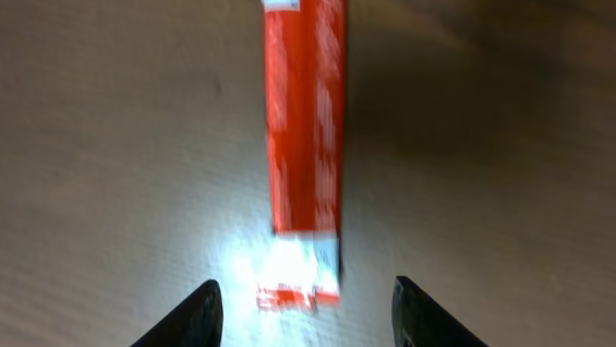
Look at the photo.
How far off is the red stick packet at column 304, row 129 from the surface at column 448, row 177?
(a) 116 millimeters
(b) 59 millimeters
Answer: b
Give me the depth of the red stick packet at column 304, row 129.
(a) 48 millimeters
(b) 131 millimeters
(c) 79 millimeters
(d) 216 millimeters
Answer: b
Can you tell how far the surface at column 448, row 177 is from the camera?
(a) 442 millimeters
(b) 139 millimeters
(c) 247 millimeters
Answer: b
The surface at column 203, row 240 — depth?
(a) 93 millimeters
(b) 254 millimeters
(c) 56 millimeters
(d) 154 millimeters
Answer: d
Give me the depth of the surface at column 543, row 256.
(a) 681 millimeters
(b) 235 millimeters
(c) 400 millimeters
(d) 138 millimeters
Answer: d
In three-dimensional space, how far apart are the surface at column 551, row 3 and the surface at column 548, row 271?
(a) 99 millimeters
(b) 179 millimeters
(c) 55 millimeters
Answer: a
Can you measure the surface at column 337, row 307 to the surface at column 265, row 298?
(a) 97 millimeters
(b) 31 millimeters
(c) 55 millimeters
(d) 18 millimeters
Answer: b
